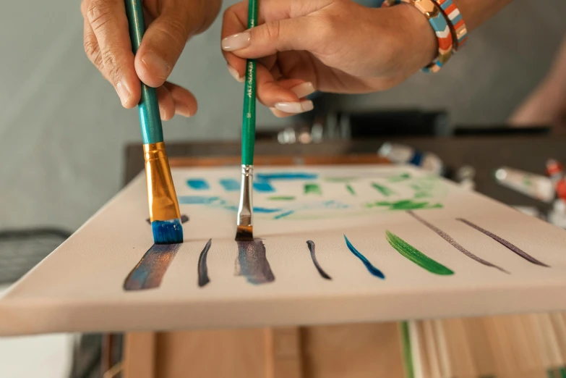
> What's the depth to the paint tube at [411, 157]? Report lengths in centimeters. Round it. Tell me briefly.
The distance from the camera to the paint tube at [411, 157] is 69 cm.
